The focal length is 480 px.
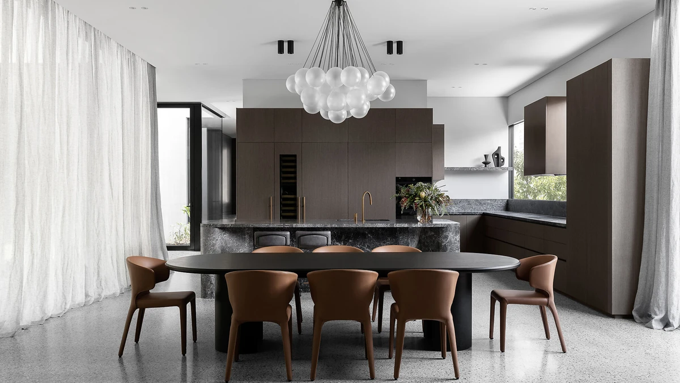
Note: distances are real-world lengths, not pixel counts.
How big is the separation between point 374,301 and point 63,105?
3643 mm

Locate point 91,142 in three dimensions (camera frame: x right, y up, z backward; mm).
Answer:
(-2777, 545, -5371)

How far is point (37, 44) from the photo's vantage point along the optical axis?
4.44m

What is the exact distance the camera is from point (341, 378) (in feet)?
9.98

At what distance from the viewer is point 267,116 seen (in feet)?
24.0

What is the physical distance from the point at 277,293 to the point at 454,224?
2854 millimetres

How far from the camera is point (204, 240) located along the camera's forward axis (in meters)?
5.28

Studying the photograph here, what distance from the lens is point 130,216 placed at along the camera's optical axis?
627cm

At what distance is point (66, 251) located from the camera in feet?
15.8

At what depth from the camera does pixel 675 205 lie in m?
4.02

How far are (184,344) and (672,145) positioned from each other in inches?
167

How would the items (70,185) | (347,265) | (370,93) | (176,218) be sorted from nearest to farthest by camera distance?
(347,265), (370,93), (70,185), (176,218)

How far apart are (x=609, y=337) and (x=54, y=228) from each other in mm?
5073

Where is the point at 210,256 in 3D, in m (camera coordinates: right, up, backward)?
(-1.05, -0.53, -3.91)

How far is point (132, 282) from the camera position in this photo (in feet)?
11.6

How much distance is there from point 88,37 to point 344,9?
9.86 ft

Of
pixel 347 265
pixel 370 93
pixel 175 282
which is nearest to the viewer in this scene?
pixel 347 265

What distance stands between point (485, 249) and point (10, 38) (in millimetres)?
6859

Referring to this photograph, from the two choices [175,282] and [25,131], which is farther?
[175,282]

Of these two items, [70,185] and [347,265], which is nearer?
[347,265]

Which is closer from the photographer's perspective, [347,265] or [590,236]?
[347,265]

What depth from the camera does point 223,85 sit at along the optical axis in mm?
8094

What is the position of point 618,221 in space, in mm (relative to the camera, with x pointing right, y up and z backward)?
(2572, -277, -4438)
